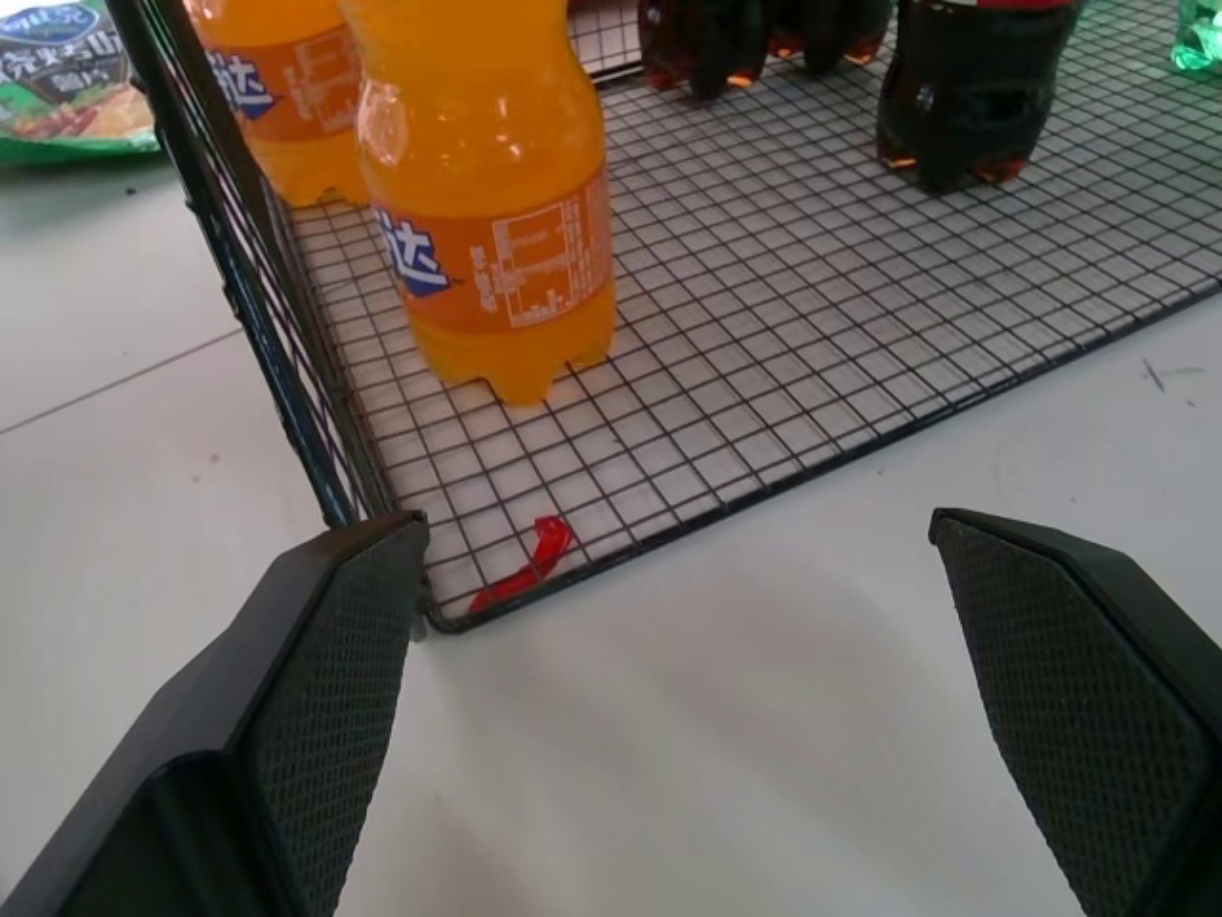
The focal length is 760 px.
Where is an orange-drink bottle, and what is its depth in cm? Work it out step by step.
Location: (489, 182)
Opposite edges: (377, 210), (606, 183)
Size in pixels = √((606 − 377)² + (210 − 183)²) = 231 px
True size ≈ 5.7 cm
Depth = focal length × true size / size in pixels = 760 × 5.7 / 231 = 18.8 cm
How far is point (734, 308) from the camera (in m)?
0.247
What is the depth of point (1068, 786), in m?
0.075
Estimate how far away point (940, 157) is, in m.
0.268
